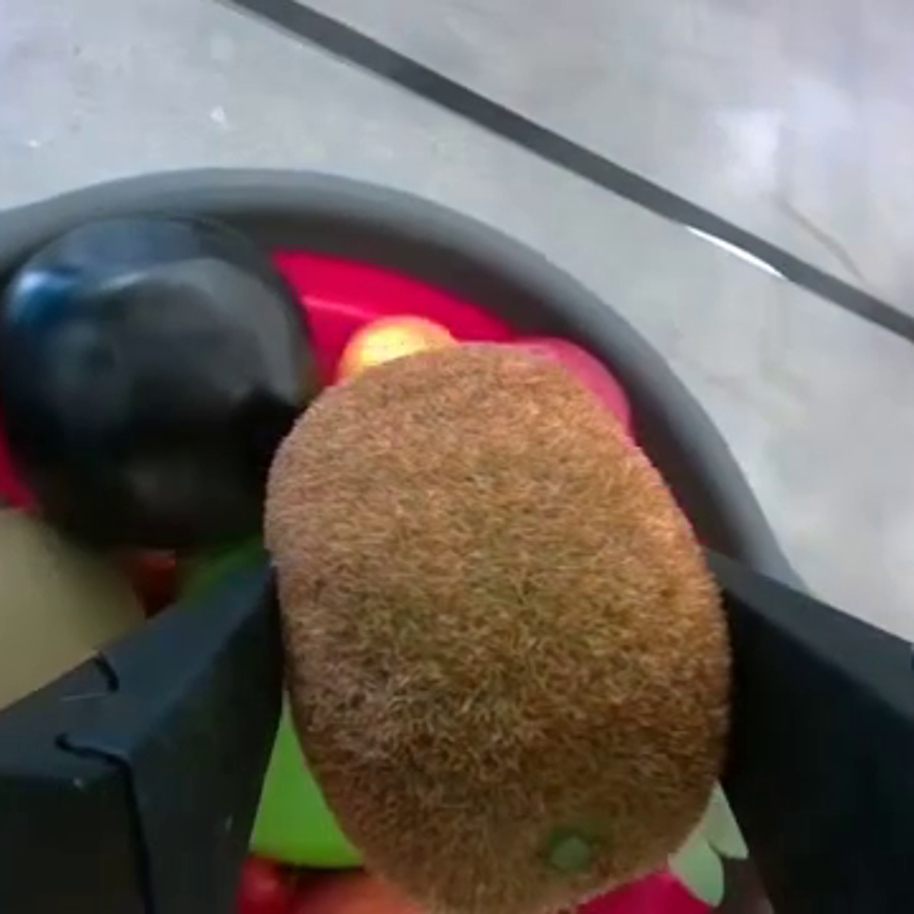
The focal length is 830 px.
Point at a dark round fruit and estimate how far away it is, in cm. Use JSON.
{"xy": [145, 377], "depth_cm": 12.8}
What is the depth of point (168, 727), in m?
0.07
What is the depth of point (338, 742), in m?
0.09
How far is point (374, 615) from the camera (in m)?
0.09
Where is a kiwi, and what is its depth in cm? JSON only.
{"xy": [496, 628], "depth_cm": 8.4}
